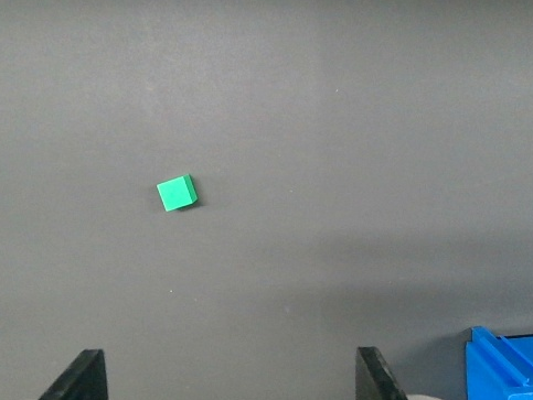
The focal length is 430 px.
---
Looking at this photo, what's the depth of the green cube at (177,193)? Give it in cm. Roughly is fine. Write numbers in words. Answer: Fifty-two centimetres.
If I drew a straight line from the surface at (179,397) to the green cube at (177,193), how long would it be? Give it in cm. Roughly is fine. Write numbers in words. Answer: Thirty centimetres.
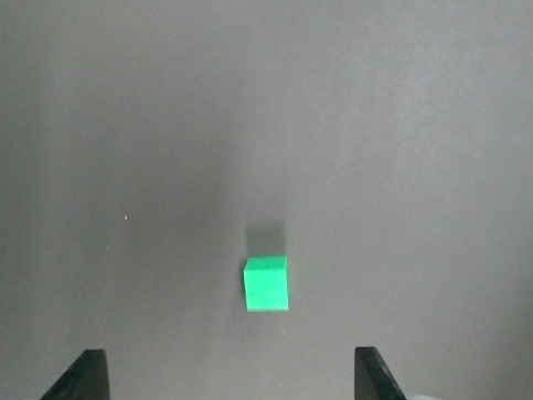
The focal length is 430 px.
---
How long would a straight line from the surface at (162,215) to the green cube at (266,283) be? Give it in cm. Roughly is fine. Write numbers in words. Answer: Eleven centimetres.
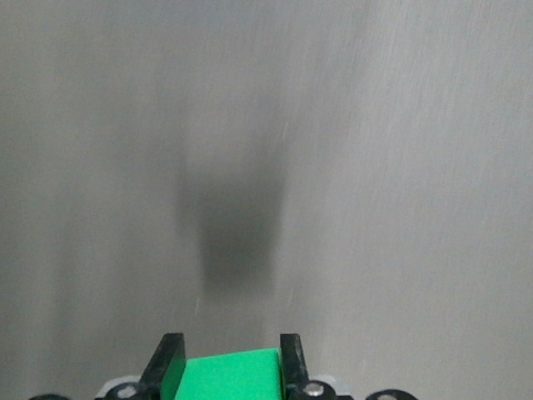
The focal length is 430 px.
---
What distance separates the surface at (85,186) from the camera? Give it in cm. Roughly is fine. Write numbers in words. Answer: Twenty centimetres.
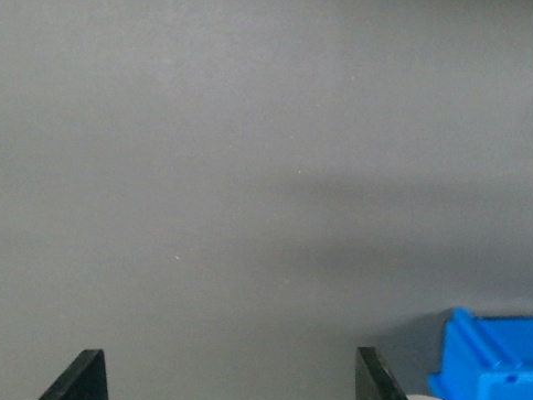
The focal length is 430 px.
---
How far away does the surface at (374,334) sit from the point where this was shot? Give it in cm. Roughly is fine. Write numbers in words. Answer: Sixty-four centimetres.
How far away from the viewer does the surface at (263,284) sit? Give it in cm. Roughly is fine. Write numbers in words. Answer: Sixty-two centimetres.
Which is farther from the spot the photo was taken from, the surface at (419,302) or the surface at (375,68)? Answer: The surface at (419,302).
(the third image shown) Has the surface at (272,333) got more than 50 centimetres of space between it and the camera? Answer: No.
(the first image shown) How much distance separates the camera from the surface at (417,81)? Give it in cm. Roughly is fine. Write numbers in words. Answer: Fifty-three centimetres.
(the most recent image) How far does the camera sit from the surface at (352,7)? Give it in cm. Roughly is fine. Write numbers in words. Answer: Fifty-two centimetres.
